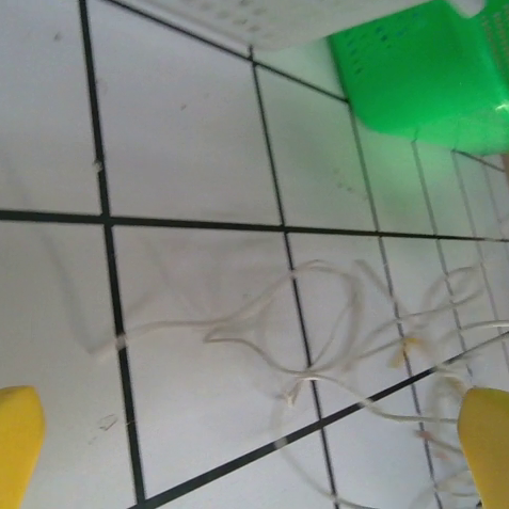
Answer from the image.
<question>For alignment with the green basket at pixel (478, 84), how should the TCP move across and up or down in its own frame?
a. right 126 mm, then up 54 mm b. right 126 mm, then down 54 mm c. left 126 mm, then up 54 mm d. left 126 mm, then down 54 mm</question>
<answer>a. right 126 mm, then up 54 mm</answer>
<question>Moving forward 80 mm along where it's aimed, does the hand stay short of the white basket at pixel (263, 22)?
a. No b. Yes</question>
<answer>b. Yes</answer>
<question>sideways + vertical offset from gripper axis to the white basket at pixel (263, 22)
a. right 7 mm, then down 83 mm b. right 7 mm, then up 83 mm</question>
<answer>b. right 7 mm, then up 83 mm</answer>
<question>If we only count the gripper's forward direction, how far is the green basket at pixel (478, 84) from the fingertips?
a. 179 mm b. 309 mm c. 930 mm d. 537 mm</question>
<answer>a. 179 mm</answer>
